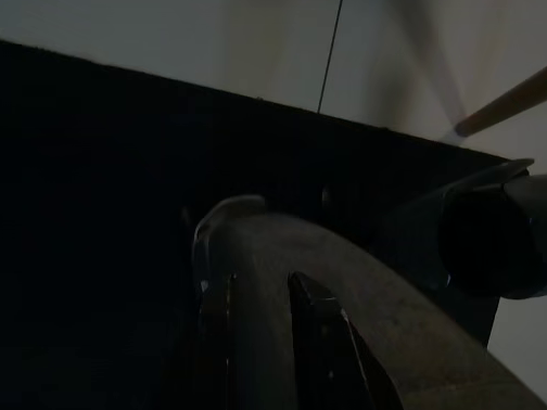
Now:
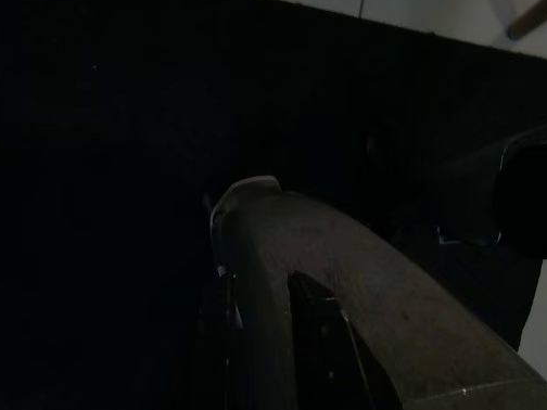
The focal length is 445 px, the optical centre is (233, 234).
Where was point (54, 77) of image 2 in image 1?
[15, 165]
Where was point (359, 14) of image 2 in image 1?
[318, 110]
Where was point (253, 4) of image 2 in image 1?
[216, 99]
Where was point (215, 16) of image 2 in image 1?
[178, 110]
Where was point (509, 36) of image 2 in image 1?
[458, 133]
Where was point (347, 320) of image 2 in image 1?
on the gripper
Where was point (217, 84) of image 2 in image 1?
[179, 174]
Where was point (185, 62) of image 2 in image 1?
[147, 153]
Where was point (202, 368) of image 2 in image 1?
on the gripper
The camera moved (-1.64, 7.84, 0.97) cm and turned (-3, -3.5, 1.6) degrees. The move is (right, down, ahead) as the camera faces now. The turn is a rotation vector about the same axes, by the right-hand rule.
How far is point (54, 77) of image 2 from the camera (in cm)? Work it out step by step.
Match in image 1: (15, 165)
Lens distortion: small
Without the rotation = (15, 165) rotated by (3, 3.5, -1.6) degrees = (44, 149)
Shift in y = 149 - 77 = 72 px
Pixels from centre = 149 - 234 = -85 px
Depth = (focal length * move down - pixels from centre * move ahead) / shift = (445 * 7.84 - (-85) * 0.97) / 72 = (3488.8 - (-82.45)) / 72 = 3571.25 / 72 = 49.6 cm
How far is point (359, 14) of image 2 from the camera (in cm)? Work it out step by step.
Match in image 1: (318, 110)
Lens distortion: small
Without the rotation = (318, 110) rotated by (3, 3.5, -1.6) degrees = (344, 80)
Shift in y = 80 - 14 = 66 px
Pixels from centre = 80 - 234 = -154 px
Depth = (focal length * move down - pixels from centre * move ahead) / shift = (445 * 7.84 - (-154) * 0.97) / 66 = (3488.8 - (-149.38)) / 66 = 3638.18 / 66 = 55.1 cm
